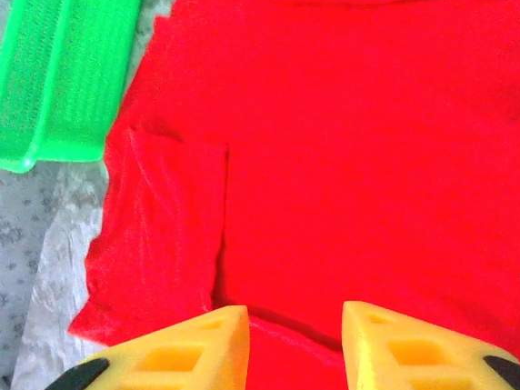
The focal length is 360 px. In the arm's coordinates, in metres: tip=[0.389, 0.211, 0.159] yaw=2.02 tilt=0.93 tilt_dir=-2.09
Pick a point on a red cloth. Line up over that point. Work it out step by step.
Red cloth: at (366, 140)
Where the gripper would land: (444, 300)
Gap right in the picture ≈ -0.036 m
Gap up in the picture ≈ 0.106 m
Picture right, in the arm's axes = (cos(yaw), sin(yaw)) = (cos(2.02), sin(2.02)) = (-0.434, 0.901)
Picture up, in the arm's axes = (-sin(yaw), cos(yaw)) = (-0.901, -0.434)
Move = gap right × picture right + gap up × picture up = -0.036 × (-0.434, 0.901) + 0.106 × (-0.901, -0.434) = (-0.080, -0.078) m
Target = tip + move = (0.389, 0.211) + (-0.080, -0.078) = (0.309, 0.133) m
Distance to move = √((-0.080)² + (-0.078)²) = 0.112 m
Lined up already (within 0.02 m)? 0.112 ≥ 0.02, so no
